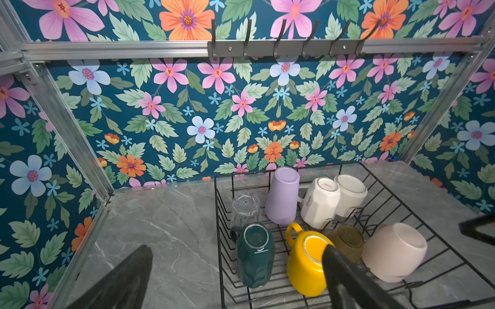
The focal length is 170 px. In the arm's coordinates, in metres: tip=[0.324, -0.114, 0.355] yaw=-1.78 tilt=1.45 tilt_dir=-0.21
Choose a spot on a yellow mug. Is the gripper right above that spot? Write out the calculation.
Yellow mug: at (305, 267)
Spot straight below the gripper: below the picture
Error right in the picture ≈ 0.122 m
Error up in the picture ≈ 0.100 m
Picture right, in the arm's axes = (cos(yaw), sin(yaw)) = (cos(-1.78), sin(-1.78)) = (-0.208, -0.978)
Picture up, in the arm's axes = (-sin(yaw), cos(yaw)) = (0.978, -0.208)
Move = error right × picture right + error up × picture up = 0.122 × (-0.208, -0.978) + 0.100 × (0.978, -0.208) = (0.072, -0.140) m
New position = tip + move = (0.324, -0.114) + (0.072, -0.140) = (0.396, -0.254) m
Distance to move = √(0.072² + (-0.140)²) = 0.157 m
Lined up (within 0.02 m)? 0.157 ≥ 0.02, so no
